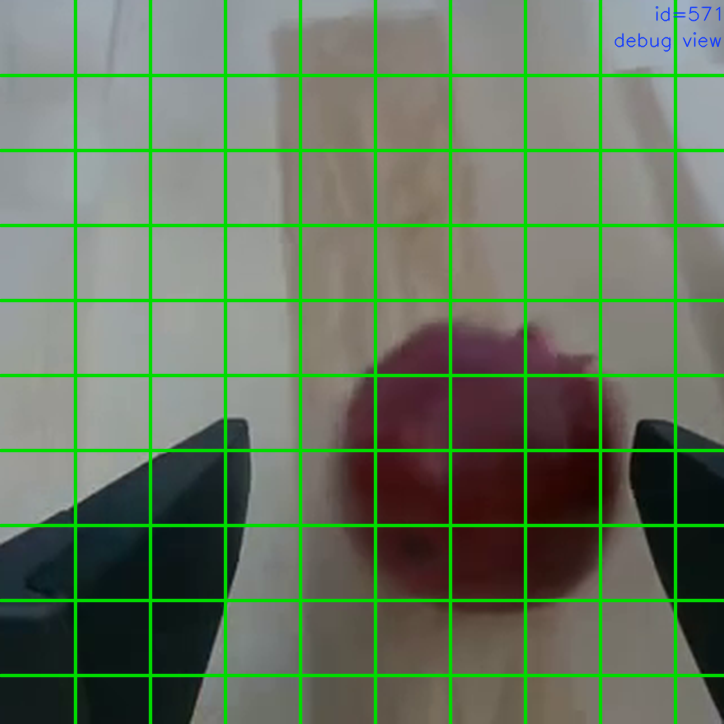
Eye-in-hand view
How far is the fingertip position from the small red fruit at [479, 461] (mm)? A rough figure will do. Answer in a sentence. It's 10 mm.
